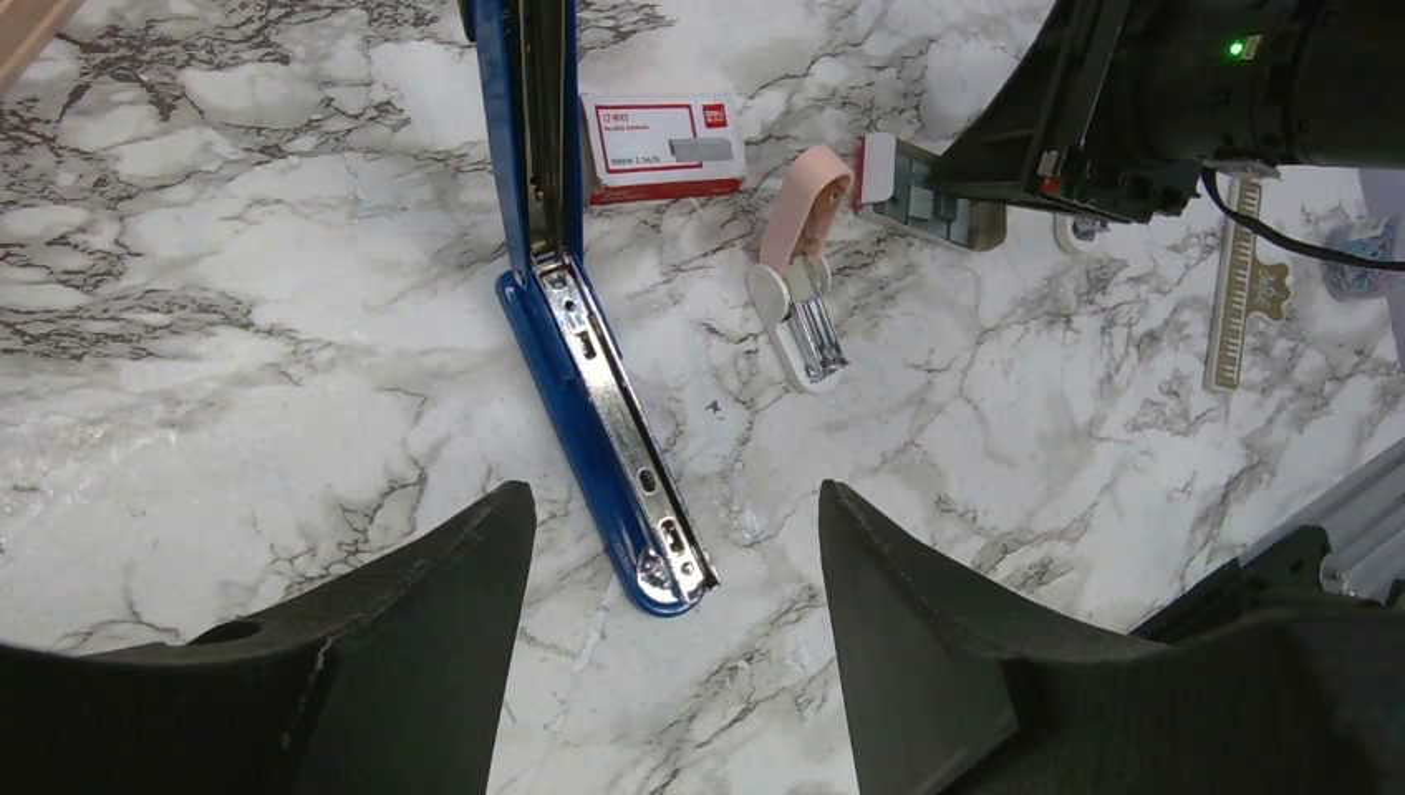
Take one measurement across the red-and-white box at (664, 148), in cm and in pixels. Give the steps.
Real span ≈ 4.1 cm
Endpoints: (661, 95), (667, 200)
Apparent span = sqrt((667 - 661)^2 + (200 - 95)^2) = 105 px
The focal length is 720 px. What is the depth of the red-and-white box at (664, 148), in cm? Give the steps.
Distance = focal length * real span / apparent span = 720 * 4.1 / 105 = 28.1 cm
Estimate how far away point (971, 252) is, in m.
0.380
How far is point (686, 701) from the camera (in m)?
0.302
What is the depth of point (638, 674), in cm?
29.4
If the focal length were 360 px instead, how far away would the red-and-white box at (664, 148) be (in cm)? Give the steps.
Distance = focal length * real span / apparent span = 360 * 4.1 / 105 = 14.1 cm
